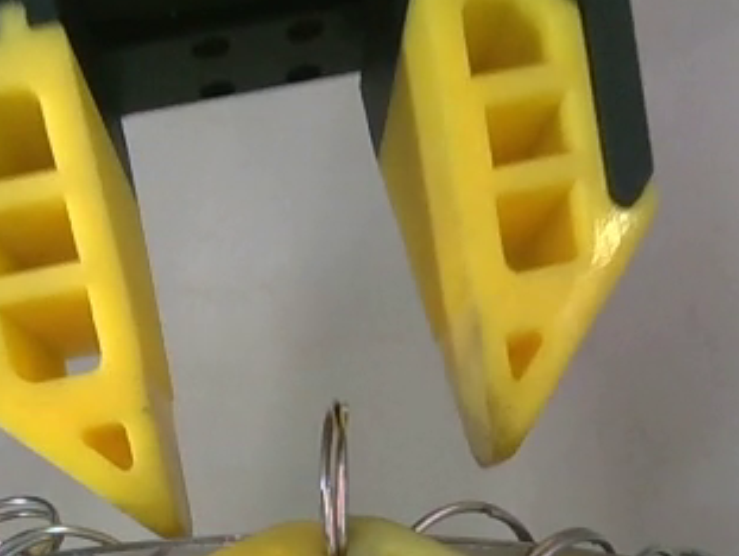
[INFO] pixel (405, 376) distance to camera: 273 mm
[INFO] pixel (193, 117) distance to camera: 312 mm
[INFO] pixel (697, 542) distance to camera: 262 mm
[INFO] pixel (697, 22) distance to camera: 391 mm
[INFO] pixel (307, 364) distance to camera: 269 mm
